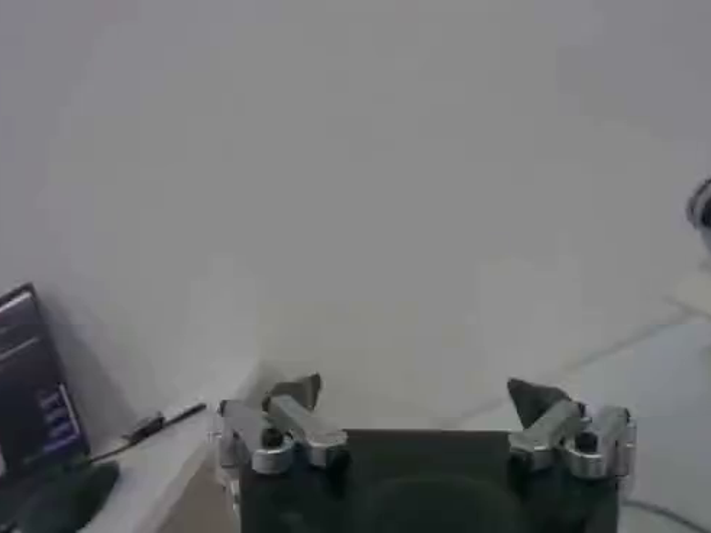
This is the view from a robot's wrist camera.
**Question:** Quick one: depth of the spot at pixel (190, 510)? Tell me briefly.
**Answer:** Close to 18.5 inches.

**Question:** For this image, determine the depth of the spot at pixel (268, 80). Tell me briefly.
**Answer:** Close to 23.9 inches.

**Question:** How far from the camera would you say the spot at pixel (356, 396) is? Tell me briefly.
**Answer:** Around 27.5 inches.

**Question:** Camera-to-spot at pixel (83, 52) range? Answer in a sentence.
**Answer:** Its depth is about 24.9 inches.

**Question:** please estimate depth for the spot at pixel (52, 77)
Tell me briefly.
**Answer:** 25.5 inches from the camera.

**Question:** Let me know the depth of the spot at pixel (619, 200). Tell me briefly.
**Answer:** About 22.9 inches.

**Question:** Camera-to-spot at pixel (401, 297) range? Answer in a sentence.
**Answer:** The depth is 25.7 inches.

